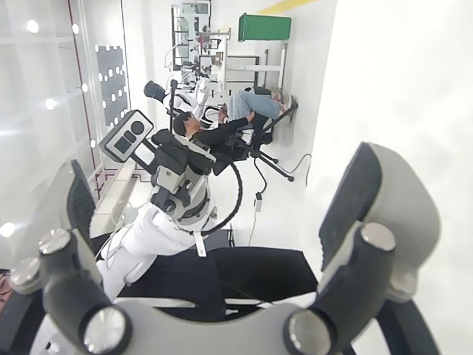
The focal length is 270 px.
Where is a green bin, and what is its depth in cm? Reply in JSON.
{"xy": [254, 27], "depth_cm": 243.5}
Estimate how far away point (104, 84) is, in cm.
670.9
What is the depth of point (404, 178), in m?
0.083
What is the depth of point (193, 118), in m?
2.665
